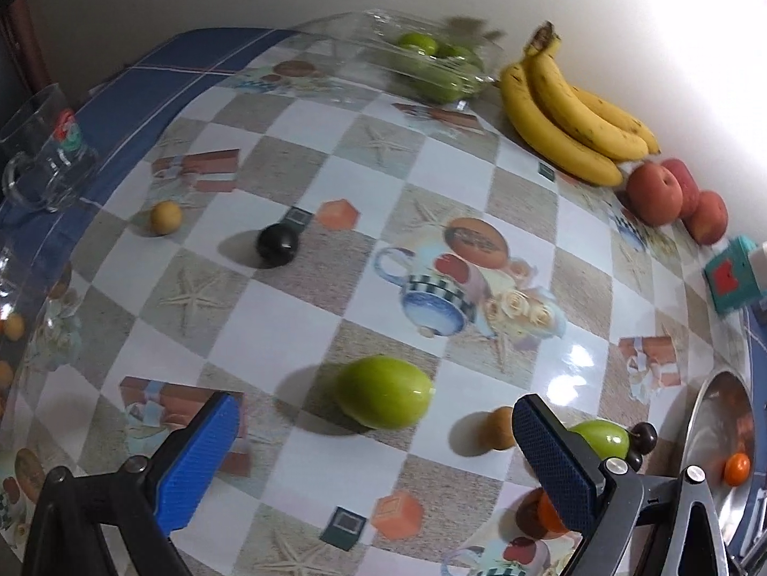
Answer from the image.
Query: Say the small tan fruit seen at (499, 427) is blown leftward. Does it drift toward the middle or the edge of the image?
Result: the middle
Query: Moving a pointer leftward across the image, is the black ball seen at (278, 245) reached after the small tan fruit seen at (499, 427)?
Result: yes
